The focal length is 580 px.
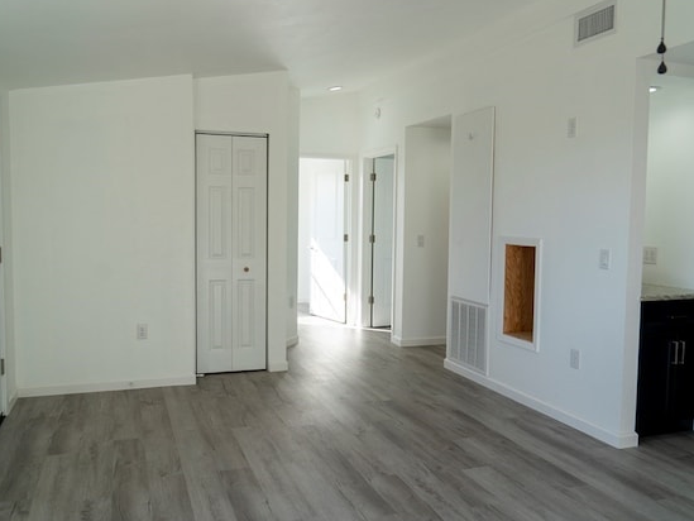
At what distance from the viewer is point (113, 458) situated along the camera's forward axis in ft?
10.7

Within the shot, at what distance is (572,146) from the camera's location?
3.89 m

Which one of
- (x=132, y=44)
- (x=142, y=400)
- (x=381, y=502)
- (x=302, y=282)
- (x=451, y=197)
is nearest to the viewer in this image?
(x=381, y=502)

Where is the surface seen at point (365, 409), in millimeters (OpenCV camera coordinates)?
(136, 1070, 4209)

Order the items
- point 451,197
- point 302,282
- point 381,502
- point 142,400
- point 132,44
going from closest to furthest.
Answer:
point 381,502 → point 132,44 → point 142,400 → point 451,197 → point 302,282

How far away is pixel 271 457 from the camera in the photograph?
10.9 ft

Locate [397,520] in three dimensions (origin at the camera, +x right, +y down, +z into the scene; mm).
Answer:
(228, 1173, 2641)

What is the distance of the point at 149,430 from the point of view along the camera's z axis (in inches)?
146

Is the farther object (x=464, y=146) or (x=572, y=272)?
(x=464, y=146)

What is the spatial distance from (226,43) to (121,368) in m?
2.59

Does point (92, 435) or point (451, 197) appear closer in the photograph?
point (92, 435)

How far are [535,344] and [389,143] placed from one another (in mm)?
3028

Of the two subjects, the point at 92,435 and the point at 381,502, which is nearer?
the point at 381,502

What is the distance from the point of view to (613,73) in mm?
3559

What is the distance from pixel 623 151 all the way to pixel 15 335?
434cm

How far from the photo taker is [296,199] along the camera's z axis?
20.5ft

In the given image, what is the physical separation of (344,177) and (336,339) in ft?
6.87

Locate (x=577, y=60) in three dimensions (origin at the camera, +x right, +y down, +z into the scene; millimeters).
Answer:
(1493, -1302, 3835)

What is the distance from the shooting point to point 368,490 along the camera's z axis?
2.94 m

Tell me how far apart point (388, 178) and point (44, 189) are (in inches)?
159

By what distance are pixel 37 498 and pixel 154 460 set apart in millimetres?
625

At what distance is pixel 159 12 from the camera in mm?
3069

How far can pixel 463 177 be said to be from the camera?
508 cm
